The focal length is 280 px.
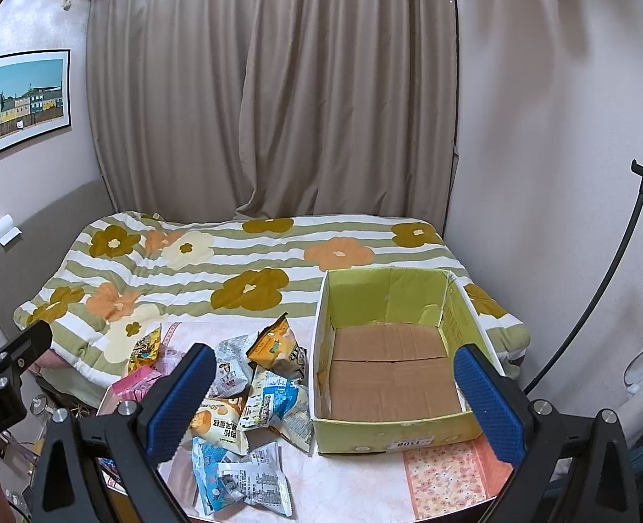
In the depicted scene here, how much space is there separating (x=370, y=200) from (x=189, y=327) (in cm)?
129.4

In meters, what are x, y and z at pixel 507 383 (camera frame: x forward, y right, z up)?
(0.077, 0.065, -0.043)

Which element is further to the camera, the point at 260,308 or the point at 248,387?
the point at 260,308

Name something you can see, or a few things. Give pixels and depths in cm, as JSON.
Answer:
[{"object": "green box", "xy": [392, 362], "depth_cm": 46.3}]

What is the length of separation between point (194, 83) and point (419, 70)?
4.061ft

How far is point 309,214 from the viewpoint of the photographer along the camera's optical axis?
5.454ft

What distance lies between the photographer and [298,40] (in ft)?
3.69

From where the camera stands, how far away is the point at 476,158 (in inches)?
45.01

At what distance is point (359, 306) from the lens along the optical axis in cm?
54.0

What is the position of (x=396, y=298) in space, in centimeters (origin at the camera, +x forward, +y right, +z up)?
(54.1, 14.7, -7.4)

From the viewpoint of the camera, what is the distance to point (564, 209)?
0.63m

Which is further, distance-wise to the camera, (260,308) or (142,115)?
(142,115)

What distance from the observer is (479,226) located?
1.18 m

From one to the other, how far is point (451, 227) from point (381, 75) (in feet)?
3.08

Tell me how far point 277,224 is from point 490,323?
1112mm

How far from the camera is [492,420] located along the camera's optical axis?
0.07 meters

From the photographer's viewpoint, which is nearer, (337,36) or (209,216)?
(337,36)

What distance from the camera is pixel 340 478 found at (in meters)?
0.29
